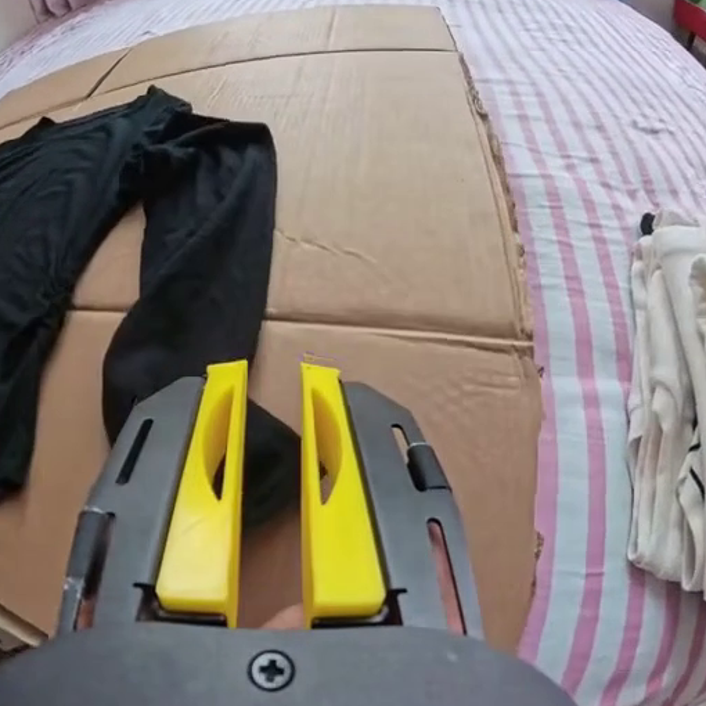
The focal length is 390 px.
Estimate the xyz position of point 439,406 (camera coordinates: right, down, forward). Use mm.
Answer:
(45, 27, 199)

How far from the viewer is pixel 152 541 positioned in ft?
0.171

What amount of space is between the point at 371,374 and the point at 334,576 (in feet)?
0.504

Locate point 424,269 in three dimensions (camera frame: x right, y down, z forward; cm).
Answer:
(4.5, -5.1, 23.7)

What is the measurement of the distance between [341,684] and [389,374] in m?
0.173

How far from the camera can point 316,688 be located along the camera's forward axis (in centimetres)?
3.6

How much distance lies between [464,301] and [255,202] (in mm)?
156

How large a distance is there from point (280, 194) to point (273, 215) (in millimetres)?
26

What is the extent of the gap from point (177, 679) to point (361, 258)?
0.761 ft

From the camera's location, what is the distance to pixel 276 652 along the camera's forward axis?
0.039m

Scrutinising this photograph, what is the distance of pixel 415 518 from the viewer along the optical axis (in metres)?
0.066

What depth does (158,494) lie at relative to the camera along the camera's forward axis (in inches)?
2.37

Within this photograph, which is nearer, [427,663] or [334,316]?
[427,663]

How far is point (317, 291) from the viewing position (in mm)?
231

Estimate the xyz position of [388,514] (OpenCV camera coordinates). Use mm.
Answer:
(7, 28, 66)

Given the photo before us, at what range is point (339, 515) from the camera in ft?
0.214

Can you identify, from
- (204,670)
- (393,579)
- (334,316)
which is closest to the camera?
(204,670)

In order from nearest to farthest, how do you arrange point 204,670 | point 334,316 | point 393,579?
point 204,670, point 393,579, point 334,316

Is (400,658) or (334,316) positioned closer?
(400,658)

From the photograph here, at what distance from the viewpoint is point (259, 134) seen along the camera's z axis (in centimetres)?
29.4

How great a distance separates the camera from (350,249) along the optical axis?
9.61 inches

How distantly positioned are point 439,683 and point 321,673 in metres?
0.015
